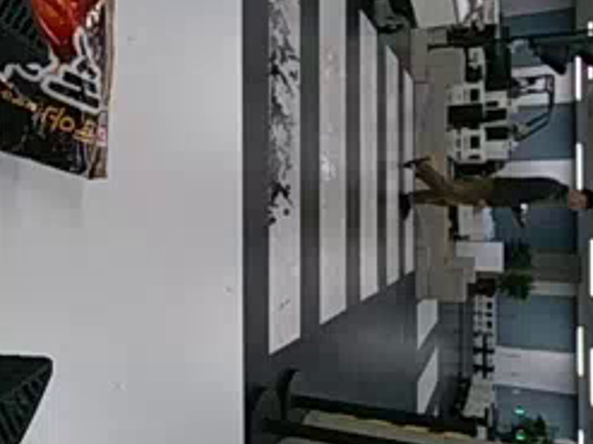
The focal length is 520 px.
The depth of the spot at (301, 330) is 2.88m.
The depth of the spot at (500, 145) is 9.20m.
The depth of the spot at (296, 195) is 2.79m.
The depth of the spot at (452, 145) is 8.97m.
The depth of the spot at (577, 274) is 12.93m.
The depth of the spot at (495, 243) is 10.37m.
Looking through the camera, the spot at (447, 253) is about 7.83m away.
